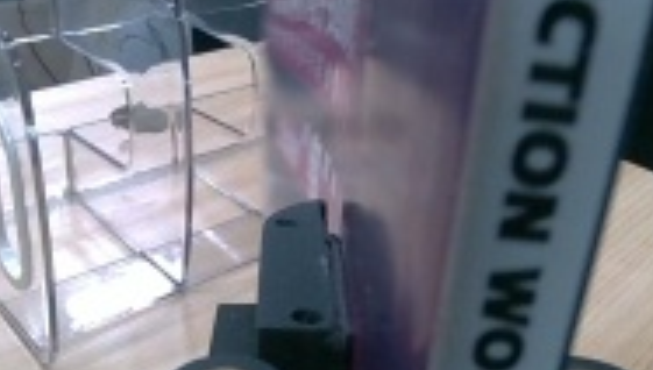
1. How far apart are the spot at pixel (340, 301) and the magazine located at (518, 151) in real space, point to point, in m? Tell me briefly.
That's roughly 0.045 m.
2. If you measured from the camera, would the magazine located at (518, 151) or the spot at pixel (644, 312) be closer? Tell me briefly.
The magazine located at (518, 151), it seems.
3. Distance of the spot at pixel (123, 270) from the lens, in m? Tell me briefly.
It's about 0.387 m away.
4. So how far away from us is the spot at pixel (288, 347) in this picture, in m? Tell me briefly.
About 0.081 m from the camera.
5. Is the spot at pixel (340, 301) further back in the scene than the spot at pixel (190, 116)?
Nope
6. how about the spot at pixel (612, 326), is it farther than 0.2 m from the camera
Yep
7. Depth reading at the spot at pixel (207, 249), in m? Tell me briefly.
0.414 m, roughly.
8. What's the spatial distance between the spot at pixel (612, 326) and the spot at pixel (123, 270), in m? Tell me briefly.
I'd say 0.257 m.
